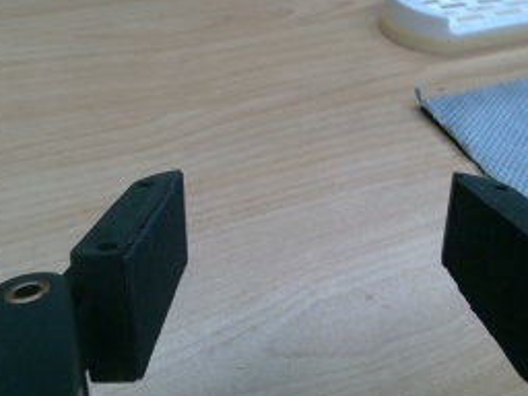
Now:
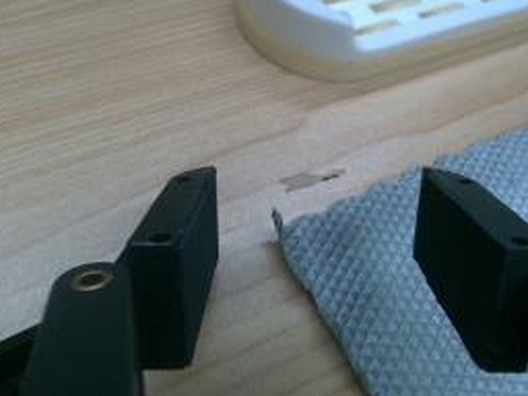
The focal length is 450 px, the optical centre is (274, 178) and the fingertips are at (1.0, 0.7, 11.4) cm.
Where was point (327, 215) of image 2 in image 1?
[440, 98]
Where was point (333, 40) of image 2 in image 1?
[438, 27]
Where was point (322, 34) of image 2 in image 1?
[432, 24]
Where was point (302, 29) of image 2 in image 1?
[421, 23]
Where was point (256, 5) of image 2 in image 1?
[395, 14]
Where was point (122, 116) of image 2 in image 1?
[331, 63]
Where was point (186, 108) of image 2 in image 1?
[360, 61]
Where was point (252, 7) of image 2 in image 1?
[392, 16]
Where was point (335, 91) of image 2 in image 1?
[439, 58]
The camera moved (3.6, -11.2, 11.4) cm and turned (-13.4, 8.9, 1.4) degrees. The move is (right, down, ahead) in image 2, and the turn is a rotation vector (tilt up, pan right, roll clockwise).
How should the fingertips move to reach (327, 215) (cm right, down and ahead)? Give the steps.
In image 1: (440, 98)
Lens distortion: small
With the camera's turn undone = (440, 98) rotated by (13.4, -8.9, -1.4) degrees = (370, -15)
Shift in y = -15 - 215 = -230 px
Pixels from centre = -15 - 178 = -193 px
Depth = (focal length × move down - pixels from centre × move ahead) / shift = (450 × (-11.2) - (-193) × 11.4) / (-230) = (-5040 - (-2200.2)) / (-230) = -2839.8 / (-230) = 12.3 cm
Right of the camera = (x - centre x) × depth / focal length = (327 - 274) × 12.3 / 450 = 1.4 cm
Down from the camera = (y - centre y) × depth / focal length = (215 - 178) × 12.3 / 450 = 1.0 cm
Offset = (right, down, depth) - fingertips = (1.4, 1.0, 12.3) - (1.0, 0.7, 11.4) = (0.4, 0.3, 0.9) cm
Would the fingertips close on that exact spot? maybe
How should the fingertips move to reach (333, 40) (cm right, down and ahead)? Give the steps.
In image 1: (438, 27)
Lens distortion: small
With the camera's turn undone = (438, 27) rotated by (13.4, -8.9, -1.4) degrees = (371, -96)
Shift in y = -96 - 40 = -136 px
Pixels from centre = -96 - 178 = -274 px
Depth = (focal length × move down - pixels from centre × move ahead) / shift = (450 × (-11.2) - (-274) × 11.4) / (-136) = (-5040 - (-3123.6)) / (-136) = -1916.4 / (-136) = 14.1 cm
Right of the camera = (x - centre x) × depth / focal length = (333 - 274) × 14.1 / 450 = 1.8 cm
Down from the camera = (y - centre y) × depth / focal length = (40 - 178) × 14.1 / 450 = -4.3 cm
Offset = (right, down, depth) - fingertips = (1.8, -4.3, 14.1) - (1.0, 0.7, 11.4) = (0.8, -5.0, 2.7) cm
Would the fingertips close on that exact spot? no
